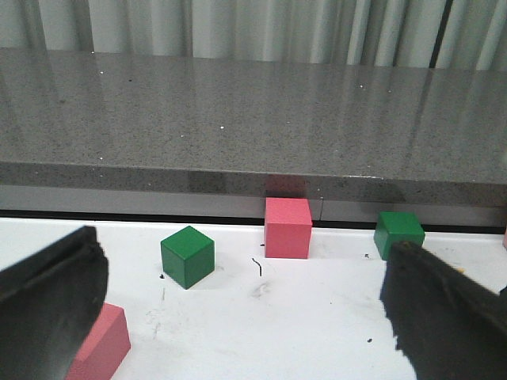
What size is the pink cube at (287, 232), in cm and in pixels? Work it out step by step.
True size ≈ 8.2 cm
Endpoints: (287, 257), (289, 198)
Size in pixels = sqrt((289 - 287)^2 + (257 - 198)^2) = 59 px
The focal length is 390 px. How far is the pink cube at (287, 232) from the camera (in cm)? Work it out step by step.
Depth = focal length * true size / size in pixels = 390 * 8.2 / 59 = 54.2 cm
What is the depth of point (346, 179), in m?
0.548
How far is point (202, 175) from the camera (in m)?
0.551
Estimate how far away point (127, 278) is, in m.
0.492
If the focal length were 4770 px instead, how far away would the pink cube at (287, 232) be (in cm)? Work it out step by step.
Depth = focal length * true size / size in pixels = 4770 * 8.2 / 59 = 662.9 cm
